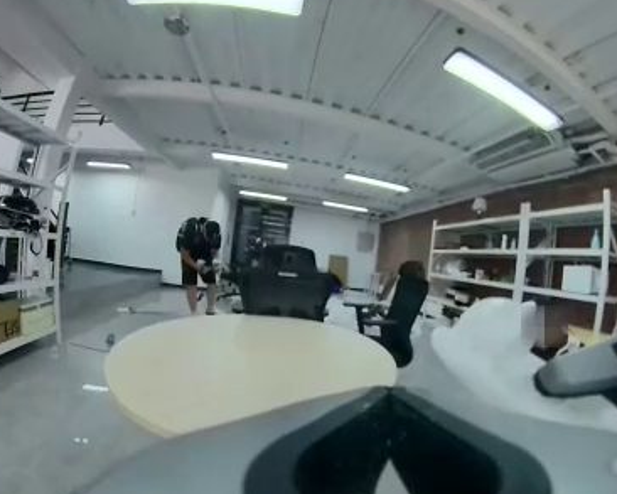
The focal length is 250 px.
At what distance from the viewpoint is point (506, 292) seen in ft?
8.617

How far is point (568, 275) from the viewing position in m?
1.480

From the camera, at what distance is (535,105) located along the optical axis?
126.3 cm

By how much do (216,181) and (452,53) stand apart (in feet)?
14.534

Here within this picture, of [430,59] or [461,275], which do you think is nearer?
[430,59]

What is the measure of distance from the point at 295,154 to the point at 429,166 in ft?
7.517

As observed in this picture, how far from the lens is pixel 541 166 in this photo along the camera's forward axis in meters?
2.133

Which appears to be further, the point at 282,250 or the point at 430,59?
the point at 430,59

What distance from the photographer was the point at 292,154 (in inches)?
176.02

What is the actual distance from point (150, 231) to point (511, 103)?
5.666 m

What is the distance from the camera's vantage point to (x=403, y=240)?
16.648ft

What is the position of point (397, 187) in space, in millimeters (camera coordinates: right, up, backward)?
(1447, 1021, -4038)

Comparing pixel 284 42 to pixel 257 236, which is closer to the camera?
pixel 284 42

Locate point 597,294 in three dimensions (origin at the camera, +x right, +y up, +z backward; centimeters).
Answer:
(239.5, -37.3, -122.7)

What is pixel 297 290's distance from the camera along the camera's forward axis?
1.338 metres

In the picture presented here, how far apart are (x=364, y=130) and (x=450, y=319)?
307.1 centimetres

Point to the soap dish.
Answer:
[501,346]

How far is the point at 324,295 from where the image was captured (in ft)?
4.478
